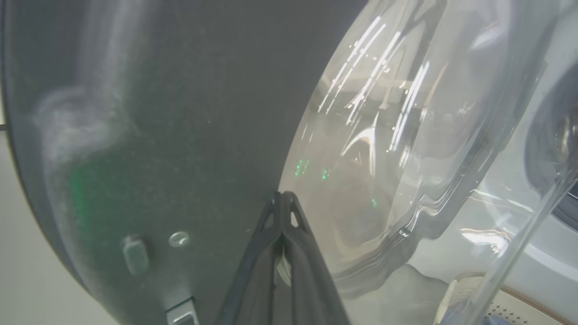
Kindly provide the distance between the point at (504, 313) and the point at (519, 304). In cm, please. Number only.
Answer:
3.4
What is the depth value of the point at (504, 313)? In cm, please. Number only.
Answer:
40.4
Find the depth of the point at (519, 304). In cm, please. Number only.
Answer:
39.3
